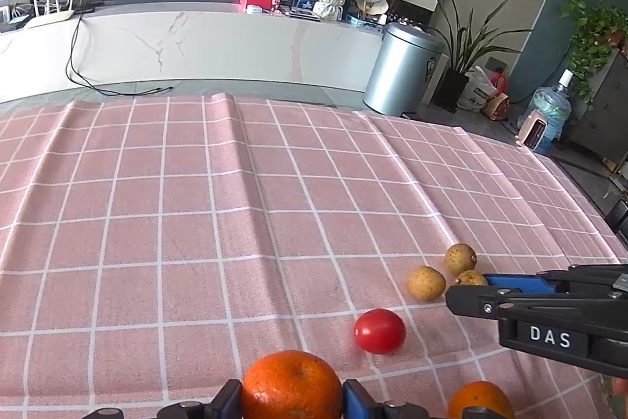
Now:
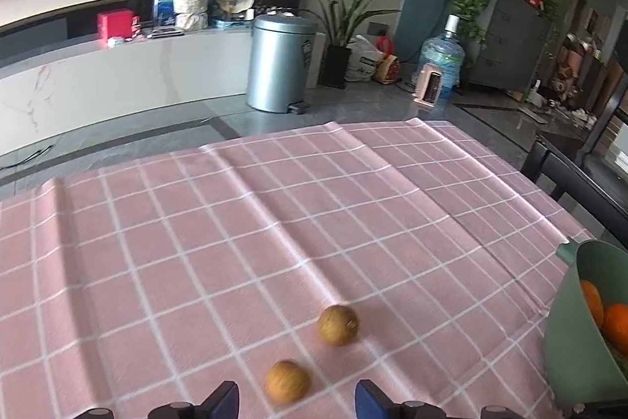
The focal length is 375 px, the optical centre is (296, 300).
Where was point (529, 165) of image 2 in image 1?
[609, 220]
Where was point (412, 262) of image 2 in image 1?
[512, 245]
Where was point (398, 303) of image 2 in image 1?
[500, 266]
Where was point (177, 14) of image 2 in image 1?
[316, 1]
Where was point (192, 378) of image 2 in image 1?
[344, 261]
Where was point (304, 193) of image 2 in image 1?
[436, 170]
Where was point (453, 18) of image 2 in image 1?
[568, 73]
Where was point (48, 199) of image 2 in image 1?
[219, 106]
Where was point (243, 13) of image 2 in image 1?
[377, 17]
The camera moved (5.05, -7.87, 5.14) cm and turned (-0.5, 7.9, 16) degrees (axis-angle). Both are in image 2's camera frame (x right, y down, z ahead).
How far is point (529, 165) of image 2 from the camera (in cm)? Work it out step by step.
Same point in image 1: (609, 220)
Lens distortion: too large to triangulate
Depth by eye ≈ 65.0 cm
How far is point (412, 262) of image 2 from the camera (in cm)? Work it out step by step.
Same point in image 1: (512, 245)
Lens distortion: too large to triangulate
Depth by eye ≈ 30.6 cm
